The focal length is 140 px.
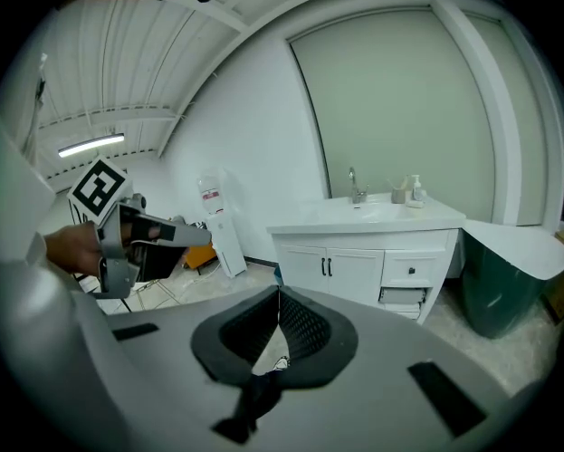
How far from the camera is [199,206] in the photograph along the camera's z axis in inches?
91.07

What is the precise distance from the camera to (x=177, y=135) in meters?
2.031

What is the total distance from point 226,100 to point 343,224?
6.128 feet

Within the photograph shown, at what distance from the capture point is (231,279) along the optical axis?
67.32 inches

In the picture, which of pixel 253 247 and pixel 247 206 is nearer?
pixel 247 206

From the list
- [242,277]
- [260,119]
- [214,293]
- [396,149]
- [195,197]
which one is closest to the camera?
[396,149]

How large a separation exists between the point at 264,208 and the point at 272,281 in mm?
838

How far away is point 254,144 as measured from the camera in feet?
4.110

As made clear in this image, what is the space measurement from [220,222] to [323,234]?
4.348 feet

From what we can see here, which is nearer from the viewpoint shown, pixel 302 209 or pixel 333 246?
pixel 333 246

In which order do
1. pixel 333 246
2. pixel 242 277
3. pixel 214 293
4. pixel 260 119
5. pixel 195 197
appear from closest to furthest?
pixel 333 246
pixel 260 119
pixel 214 293
pixel 242 277
pixel 195 197

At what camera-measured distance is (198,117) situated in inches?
60.86

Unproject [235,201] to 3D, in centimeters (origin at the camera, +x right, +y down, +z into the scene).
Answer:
(-59.9, -31.6, 170.5)

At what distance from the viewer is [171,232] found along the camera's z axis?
5.87 inches

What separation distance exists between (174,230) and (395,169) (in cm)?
130.6

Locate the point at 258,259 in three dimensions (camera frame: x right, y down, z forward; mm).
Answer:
(-332, 474, 1891)

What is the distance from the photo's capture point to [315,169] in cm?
105.2

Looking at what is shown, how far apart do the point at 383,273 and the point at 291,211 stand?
3.071ft

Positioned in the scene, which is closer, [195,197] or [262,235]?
[262,235]

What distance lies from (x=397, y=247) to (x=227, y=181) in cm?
181.5

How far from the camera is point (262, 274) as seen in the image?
5.602ft

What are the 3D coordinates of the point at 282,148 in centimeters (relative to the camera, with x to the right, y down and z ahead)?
(0.9, -69.8, 112.3)

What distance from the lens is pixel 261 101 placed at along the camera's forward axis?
3.407ft
